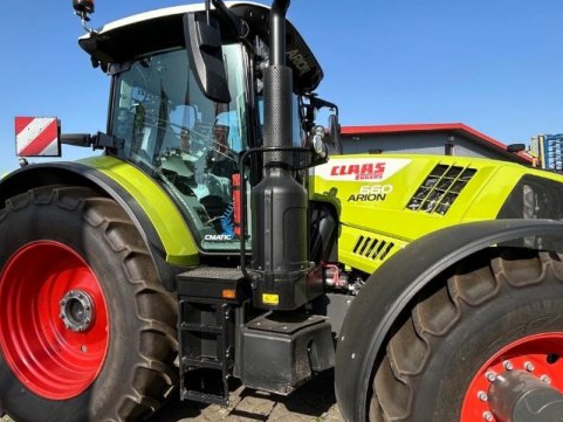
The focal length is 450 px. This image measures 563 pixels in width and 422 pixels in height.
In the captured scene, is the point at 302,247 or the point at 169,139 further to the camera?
the point at 169,139

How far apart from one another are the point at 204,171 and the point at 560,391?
2120 millimetres

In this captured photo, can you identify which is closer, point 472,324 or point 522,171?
point 472,324

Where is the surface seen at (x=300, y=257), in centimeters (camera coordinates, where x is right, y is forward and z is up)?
(9, 222, -23)

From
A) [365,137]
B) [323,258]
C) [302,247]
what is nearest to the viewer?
[302,247]

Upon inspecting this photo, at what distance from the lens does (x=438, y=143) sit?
564 inches

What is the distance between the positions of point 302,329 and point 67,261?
1.66m

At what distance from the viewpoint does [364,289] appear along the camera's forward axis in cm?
197

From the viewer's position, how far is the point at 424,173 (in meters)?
2.61

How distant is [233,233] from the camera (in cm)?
265

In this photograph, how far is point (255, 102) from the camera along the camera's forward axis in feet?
8.54

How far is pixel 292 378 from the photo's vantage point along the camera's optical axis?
2055mm

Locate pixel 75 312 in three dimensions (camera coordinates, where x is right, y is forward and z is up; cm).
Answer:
(-130, 276, -64)

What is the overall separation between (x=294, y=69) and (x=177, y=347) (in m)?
2.10

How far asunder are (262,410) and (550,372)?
66.3 inches

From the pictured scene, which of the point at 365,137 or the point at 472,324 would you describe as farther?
the point at 365,137

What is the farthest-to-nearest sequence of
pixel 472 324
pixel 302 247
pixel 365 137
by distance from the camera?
pixel 365 137
pixel 302 247
pixel 472 324

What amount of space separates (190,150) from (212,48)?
1.01 metres

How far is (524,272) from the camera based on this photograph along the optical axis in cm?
180

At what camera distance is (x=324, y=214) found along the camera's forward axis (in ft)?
9.02

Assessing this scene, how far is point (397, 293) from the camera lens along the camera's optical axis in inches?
70.5

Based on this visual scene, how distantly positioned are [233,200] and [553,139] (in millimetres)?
8567

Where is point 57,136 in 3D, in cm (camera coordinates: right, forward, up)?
(-159, 312, 53)
